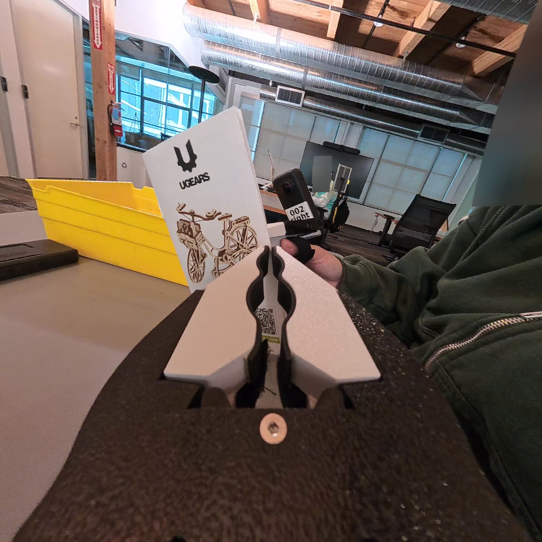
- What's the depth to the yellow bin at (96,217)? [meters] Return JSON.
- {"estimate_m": 0.329}
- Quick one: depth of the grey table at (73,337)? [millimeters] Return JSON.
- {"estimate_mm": 224}
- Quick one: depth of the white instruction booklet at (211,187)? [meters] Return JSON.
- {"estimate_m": 0.148}
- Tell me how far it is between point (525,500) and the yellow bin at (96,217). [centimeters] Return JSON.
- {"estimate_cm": 50.3}
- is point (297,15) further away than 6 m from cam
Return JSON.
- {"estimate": false}
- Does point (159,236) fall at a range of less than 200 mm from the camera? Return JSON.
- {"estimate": false}
